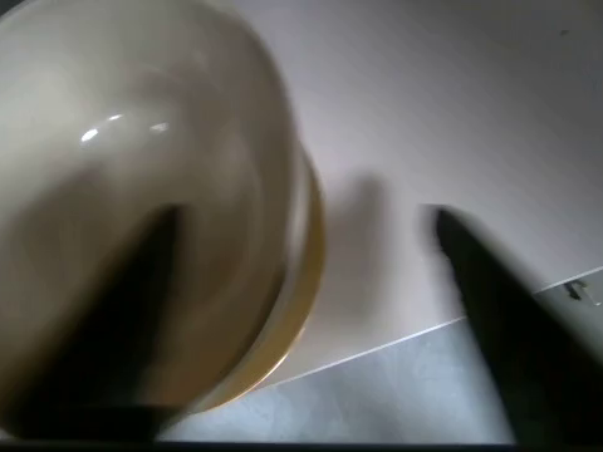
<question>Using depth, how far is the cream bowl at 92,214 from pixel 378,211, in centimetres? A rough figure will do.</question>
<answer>11 cm</answer>
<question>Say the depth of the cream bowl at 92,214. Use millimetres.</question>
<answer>155 mm</answer>
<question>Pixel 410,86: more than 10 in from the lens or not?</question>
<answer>No</answer>
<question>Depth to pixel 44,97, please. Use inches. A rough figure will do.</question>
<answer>5 in</answer>
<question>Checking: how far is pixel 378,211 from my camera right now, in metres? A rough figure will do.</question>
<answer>0.17 m</answer>
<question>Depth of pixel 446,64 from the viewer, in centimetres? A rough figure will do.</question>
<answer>17 cm</answer>
